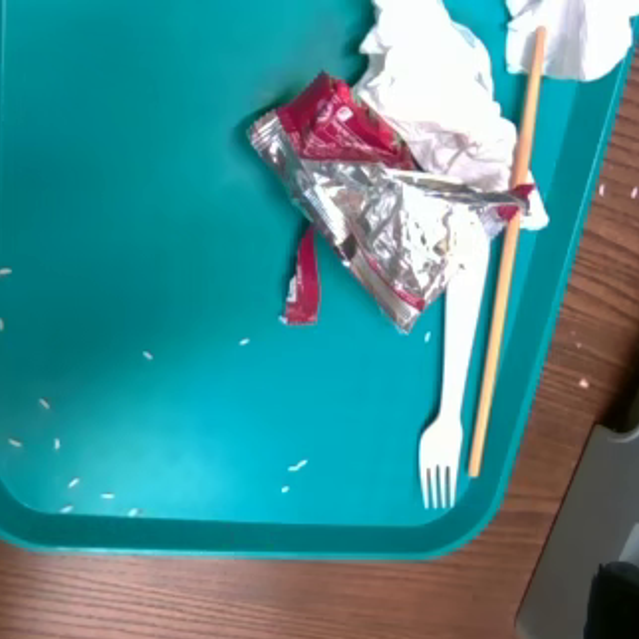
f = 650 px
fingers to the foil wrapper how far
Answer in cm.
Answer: 22.4cm
